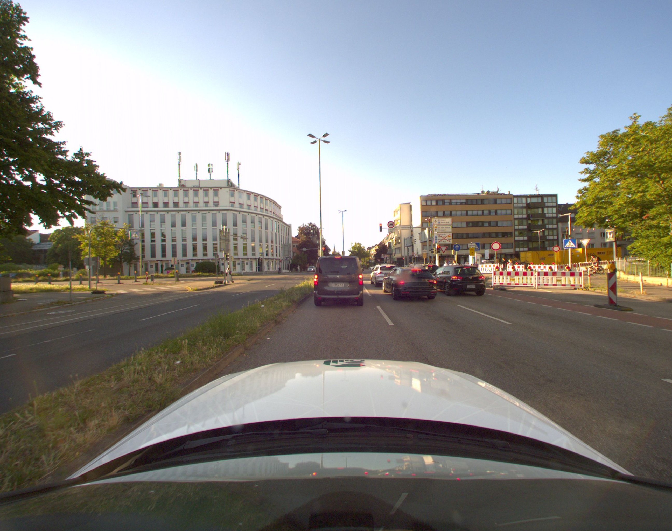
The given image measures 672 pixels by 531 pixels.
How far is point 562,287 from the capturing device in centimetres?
1512

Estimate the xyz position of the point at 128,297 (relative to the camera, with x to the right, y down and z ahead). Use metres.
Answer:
(-14.85, 2.28, 17.64)

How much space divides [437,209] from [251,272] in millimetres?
50458

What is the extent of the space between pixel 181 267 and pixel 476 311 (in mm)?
68992

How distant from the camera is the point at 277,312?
7.36 metres

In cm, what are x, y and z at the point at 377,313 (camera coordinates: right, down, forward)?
(112, 151, 775)

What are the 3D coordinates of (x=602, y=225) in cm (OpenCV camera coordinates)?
(2036, -294, 1954)

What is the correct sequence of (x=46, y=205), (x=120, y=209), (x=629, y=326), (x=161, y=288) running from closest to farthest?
(x=629, y=326)
(x=46, y=205)
(x=161, y=288)
(x=120, y=209)

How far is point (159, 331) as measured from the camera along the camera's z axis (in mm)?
6141

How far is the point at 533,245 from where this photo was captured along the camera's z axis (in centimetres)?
6383

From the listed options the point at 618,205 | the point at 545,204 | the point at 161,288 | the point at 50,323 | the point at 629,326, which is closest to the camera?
the point at 629,326

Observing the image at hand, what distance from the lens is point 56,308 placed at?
12569mm

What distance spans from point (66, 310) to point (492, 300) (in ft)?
62.1

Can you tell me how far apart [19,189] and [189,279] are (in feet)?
88.1

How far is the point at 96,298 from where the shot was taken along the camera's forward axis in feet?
53.2

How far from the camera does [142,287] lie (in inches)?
1052

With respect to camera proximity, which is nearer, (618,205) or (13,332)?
(13,332)

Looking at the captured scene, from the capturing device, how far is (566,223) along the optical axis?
63884 millimetres

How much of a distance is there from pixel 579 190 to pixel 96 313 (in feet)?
105

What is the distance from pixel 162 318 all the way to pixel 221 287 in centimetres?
1510

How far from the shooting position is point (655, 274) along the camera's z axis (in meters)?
14.6

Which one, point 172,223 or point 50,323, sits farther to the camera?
point 172,223

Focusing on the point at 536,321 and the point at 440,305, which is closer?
the point at 536,321
